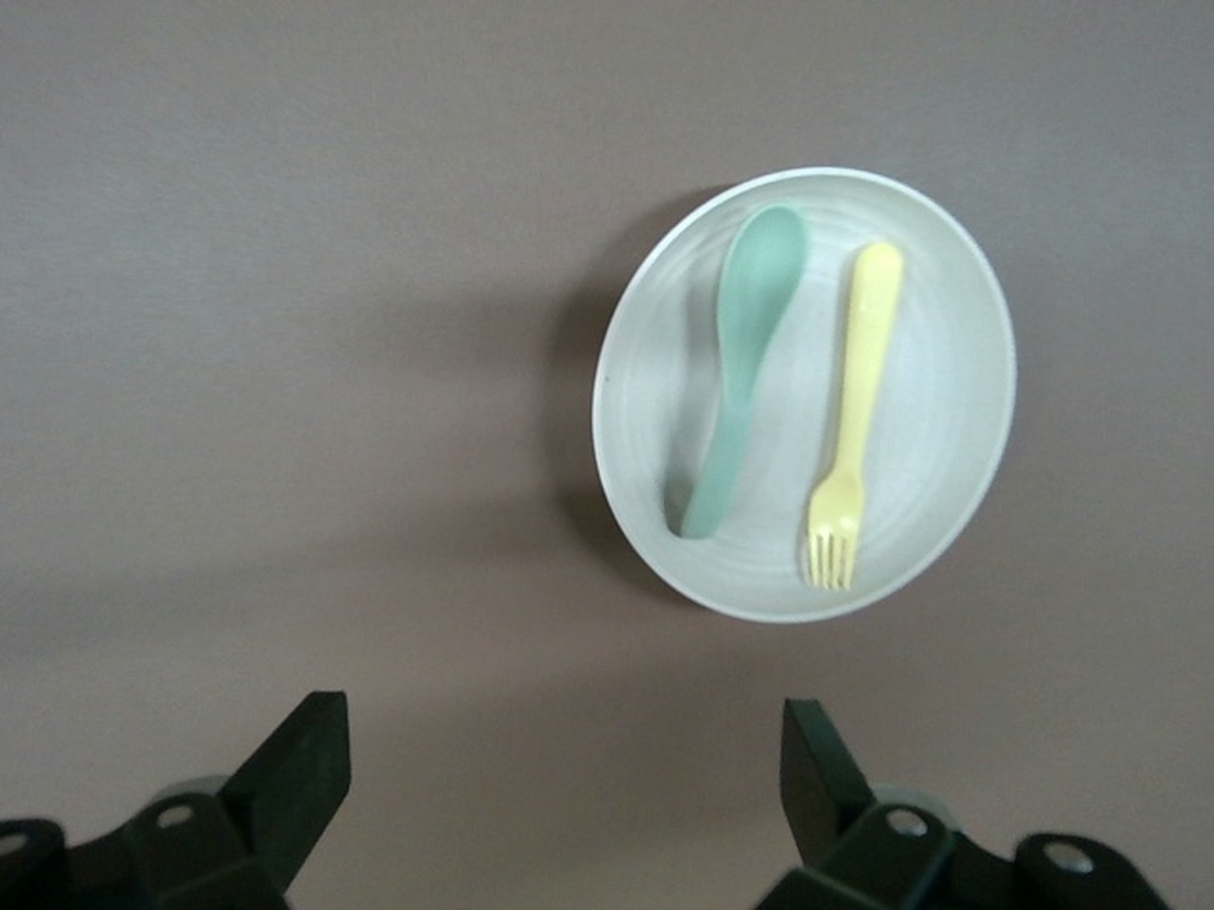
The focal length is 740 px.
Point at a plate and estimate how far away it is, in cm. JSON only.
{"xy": [945, 399], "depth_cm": 35.9}
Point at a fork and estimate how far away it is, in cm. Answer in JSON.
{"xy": [837, 503], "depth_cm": 35.5}
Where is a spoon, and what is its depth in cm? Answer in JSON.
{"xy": [765, 260], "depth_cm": 31.0}
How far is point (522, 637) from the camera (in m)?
0.346
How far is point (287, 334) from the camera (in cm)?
29.4
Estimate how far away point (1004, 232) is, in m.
0.357
